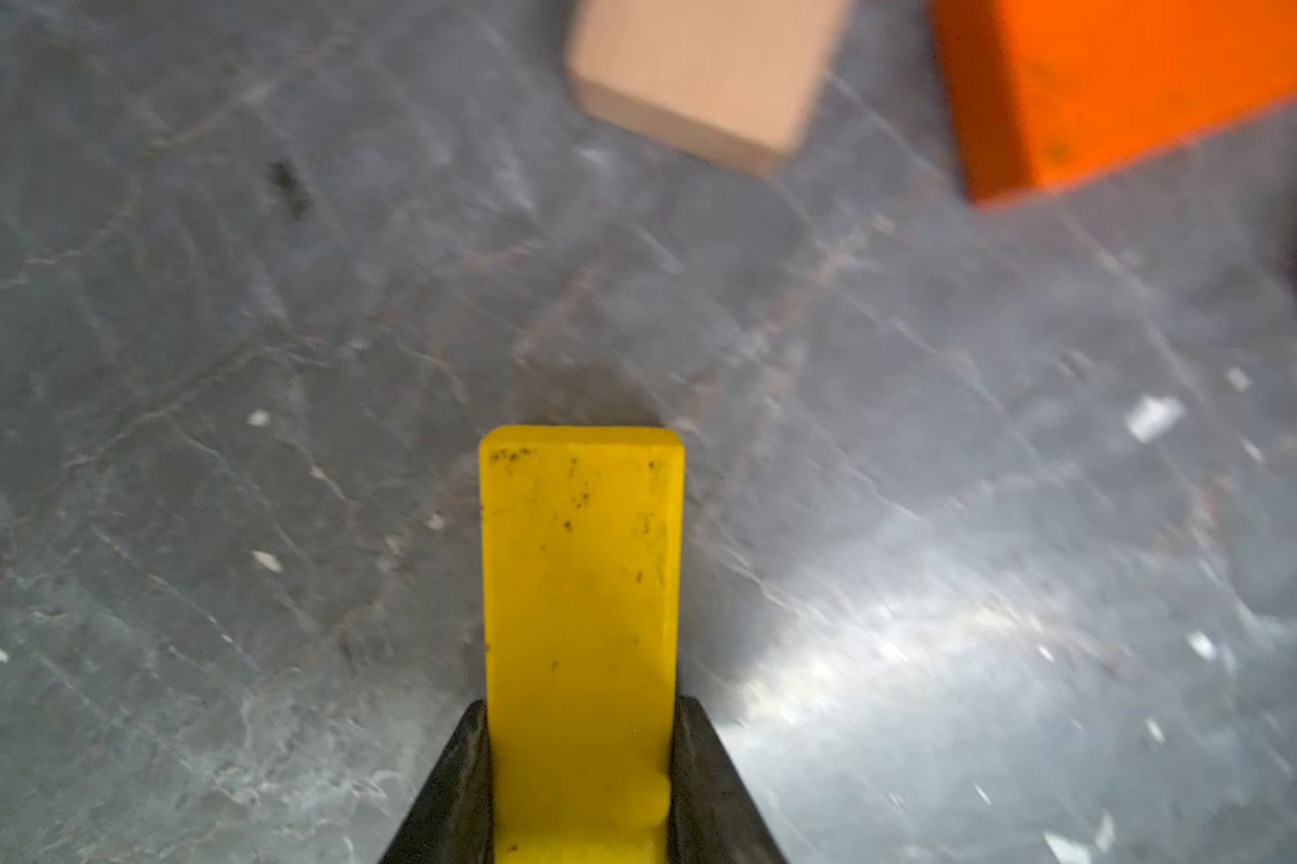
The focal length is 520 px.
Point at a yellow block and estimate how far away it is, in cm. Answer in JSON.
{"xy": [583, 491], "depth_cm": 7.1}
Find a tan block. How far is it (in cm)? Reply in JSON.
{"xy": [702, 72], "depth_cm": 6.3}
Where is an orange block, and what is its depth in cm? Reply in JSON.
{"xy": [1084, 85], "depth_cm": 6.0}
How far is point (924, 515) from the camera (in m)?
0.08
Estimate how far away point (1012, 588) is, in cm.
8.5
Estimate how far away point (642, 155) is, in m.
0.08
